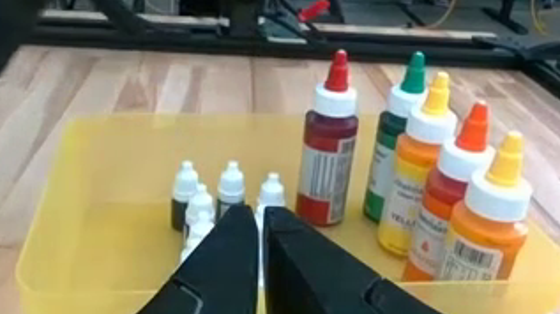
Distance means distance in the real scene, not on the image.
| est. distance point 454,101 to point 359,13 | 155.4 in |
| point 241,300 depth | 2.8 in |
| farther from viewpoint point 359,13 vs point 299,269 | point 359,13 |
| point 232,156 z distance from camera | 16.1 in |
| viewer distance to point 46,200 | 11.3 in |
